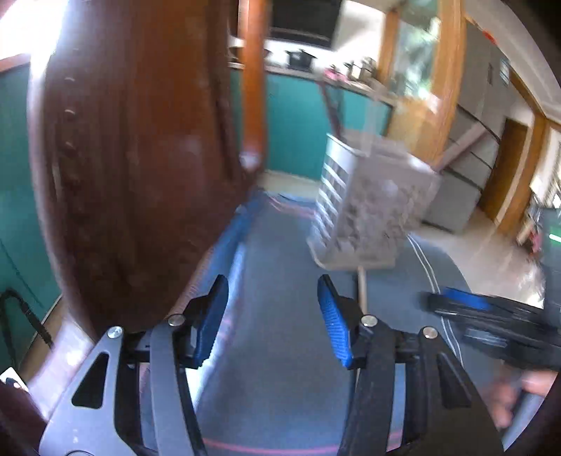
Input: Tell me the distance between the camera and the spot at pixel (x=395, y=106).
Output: Roughly 115.9 centimetres
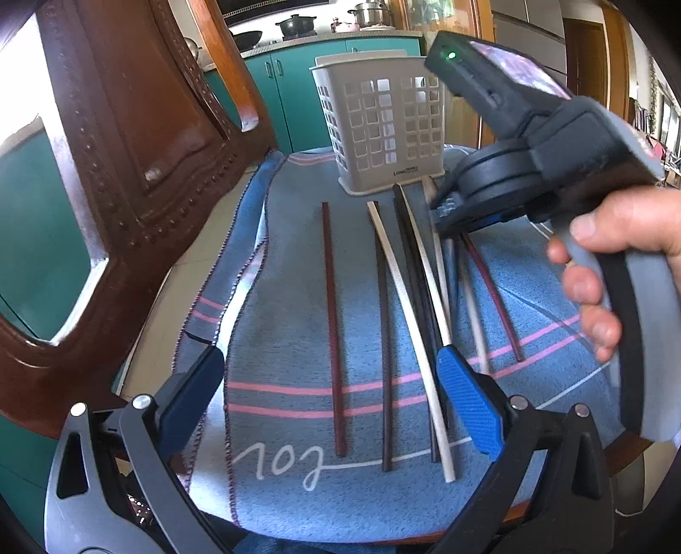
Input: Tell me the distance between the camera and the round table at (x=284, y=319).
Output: Roughly 17.6 centimetres
